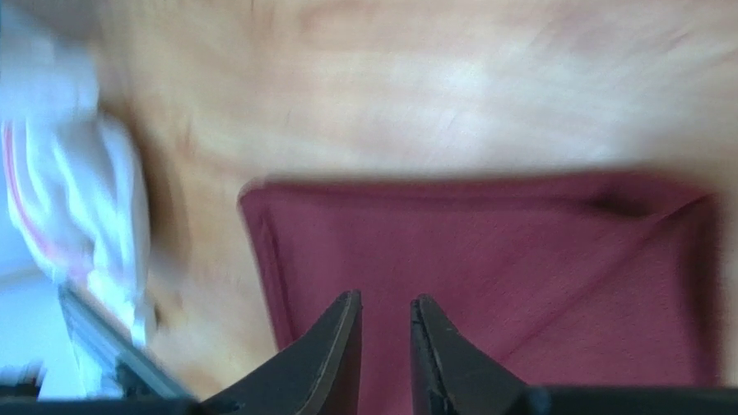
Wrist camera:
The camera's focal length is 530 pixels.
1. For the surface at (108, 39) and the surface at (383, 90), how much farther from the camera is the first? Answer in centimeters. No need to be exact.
19 cm
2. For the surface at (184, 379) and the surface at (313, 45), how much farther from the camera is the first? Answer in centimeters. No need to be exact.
28 cm
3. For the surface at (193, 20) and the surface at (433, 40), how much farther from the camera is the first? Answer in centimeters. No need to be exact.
12 cm
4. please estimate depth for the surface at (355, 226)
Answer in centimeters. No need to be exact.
28 cm
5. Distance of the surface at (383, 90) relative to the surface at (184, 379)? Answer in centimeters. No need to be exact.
43 cm
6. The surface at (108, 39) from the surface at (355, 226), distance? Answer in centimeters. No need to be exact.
28 cm
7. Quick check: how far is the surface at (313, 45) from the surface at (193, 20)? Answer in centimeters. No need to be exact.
11 cm
